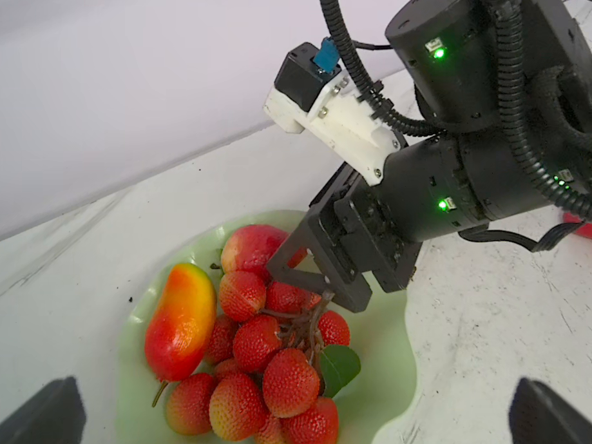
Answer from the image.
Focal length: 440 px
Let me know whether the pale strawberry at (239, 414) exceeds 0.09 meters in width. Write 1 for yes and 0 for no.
0

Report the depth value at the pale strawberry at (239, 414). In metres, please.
0.291 meters

